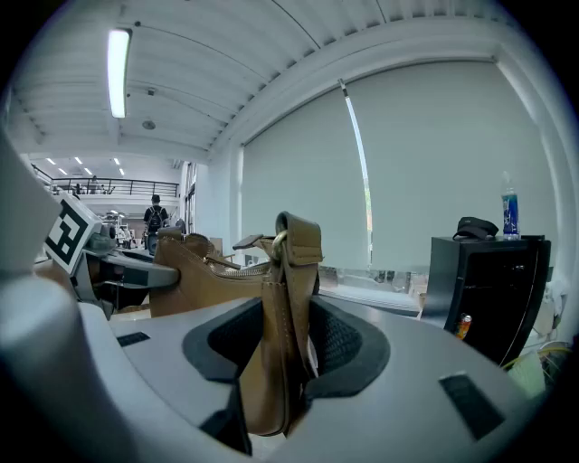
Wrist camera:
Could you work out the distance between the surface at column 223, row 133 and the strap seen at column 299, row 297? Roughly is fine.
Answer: Just about 111 inches.
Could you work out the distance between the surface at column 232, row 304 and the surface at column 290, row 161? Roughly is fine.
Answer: Just about 61 inches.
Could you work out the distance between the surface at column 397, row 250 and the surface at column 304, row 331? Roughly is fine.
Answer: Just about 41 inches.
